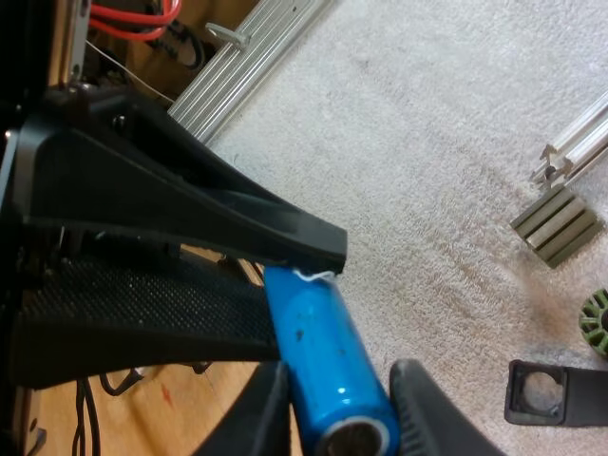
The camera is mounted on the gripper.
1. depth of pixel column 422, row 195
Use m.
0.456 m
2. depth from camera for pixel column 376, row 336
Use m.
0.440 m
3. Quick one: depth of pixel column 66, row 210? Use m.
0.136 m
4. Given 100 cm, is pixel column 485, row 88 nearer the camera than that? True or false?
true
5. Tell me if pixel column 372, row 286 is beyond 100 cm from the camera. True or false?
false
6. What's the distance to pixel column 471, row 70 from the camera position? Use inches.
18.3 in
